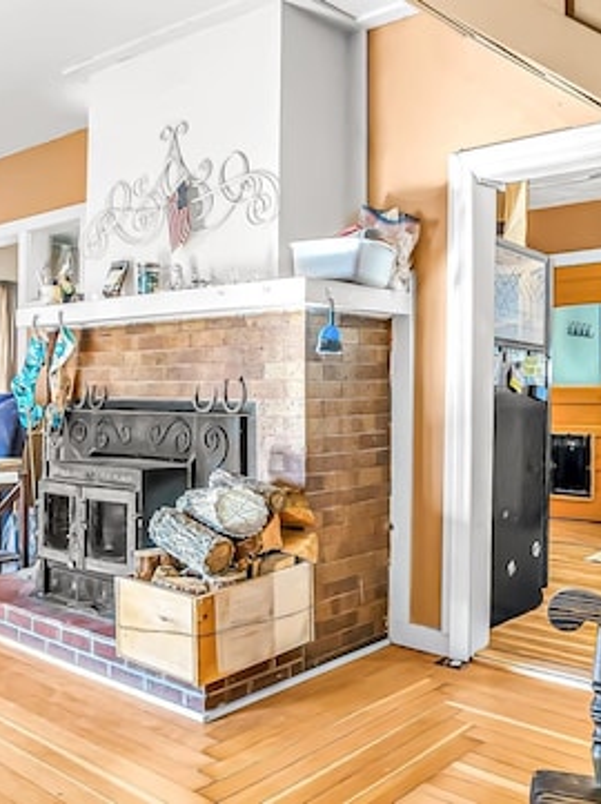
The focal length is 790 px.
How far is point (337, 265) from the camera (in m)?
2.949
